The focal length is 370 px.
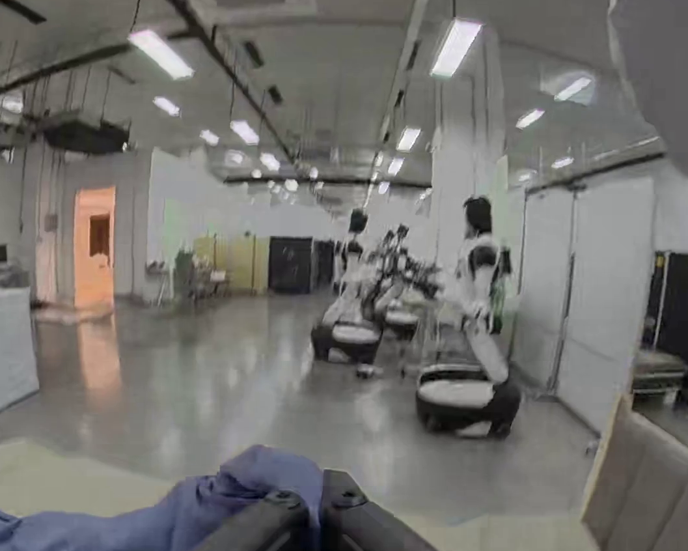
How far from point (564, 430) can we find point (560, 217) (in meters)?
1.840

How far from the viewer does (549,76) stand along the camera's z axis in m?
5.977

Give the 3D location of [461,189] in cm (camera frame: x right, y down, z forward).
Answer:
(183.9, -136.0, 554.8)

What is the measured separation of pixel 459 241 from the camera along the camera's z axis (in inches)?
218.54

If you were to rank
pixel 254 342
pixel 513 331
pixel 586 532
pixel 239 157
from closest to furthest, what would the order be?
pixel 586 532
pixel 513 331
pixel 254 342
pixel 239 157

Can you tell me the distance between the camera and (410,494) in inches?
63.09

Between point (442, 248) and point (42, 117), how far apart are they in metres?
7.373

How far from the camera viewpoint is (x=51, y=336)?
3832 mm

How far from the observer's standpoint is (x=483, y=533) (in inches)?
30.66

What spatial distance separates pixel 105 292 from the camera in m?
6.781

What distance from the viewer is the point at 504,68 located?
599.7 centimetres

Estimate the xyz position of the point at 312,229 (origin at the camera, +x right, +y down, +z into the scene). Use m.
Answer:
(-0.676, -0.991, 7.891)

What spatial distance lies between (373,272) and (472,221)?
1.504 m

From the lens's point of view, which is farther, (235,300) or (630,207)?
(235,300)

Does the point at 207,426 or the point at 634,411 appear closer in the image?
the point at 634,411

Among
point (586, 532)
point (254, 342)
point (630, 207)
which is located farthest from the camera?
point (254, 342)

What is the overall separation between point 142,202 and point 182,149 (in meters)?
2.048

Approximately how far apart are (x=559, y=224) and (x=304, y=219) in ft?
18.538

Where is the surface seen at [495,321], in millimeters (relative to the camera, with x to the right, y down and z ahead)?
(1040, 294, 2386)

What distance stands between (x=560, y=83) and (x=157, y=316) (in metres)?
8.683

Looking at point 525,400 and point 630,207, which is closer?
point 630,207

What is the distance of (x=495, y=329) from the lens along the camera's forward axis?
2.372 metres

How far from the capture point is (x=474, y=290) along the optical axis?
2.207 metres
